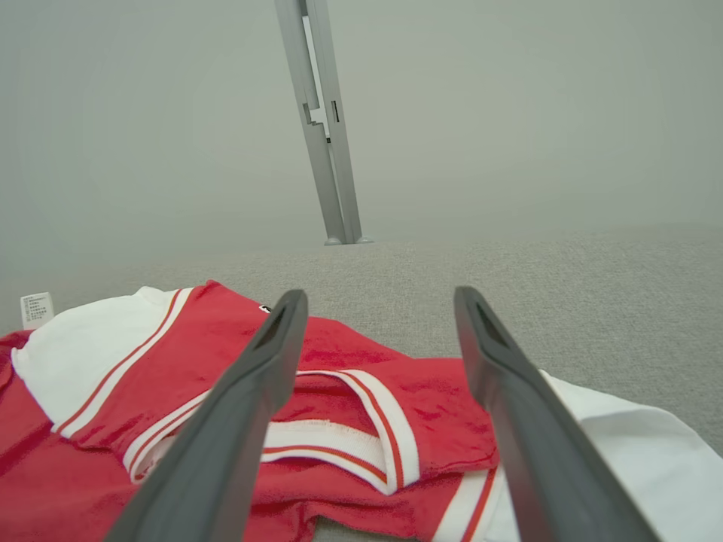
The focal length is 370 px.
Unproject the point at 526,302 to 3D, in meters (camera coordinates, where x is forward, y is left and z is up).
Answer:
(0.301, -0.135, -0.026)

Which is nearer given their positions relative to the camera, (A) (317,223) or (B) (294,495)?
(B) (294,495)

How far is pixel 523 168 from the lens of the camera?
25.36 inches

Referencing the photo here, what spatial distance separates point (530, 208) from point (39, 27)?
0.95 metres

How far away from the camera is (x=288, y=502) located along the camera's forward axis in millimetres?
185

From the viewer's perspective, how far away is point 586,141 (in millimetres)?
607

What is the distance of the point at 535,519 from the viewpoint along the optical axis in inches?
2.35

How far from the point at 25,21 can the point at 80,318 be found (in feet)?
2.27

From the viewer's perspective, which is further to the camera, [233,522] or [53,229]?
[53,229]

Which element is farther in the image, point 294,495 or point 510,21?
point 510,21

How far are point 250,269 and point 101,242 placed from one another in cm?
65.7

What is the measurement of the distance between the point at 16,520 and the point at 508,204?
2.351ft

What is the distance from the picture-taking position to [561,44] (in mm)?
543

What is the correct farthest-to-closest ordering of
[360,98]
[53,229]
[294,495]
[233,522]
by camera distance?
[53,229], [360,98], [294,495], [233,522]

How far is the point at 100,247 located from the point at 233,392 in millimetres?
1002

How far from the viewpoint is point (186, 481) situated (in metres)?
0.06

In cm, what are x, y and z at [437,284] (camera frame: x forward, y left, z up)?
(34.2, -7.1, -1.2)

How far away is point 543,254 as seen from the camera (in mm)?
365

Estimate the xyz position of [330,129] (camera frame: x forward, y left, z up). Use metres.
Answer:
(0.662, 0.054, 0.252)

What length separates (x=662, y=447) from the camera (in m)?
0.18

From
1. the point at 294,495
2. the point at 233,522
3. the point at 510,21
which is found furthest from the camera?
the point at 510,21

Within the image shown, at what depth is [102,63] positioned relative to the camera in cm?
66.4

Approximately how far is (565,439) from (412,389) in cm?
14.9
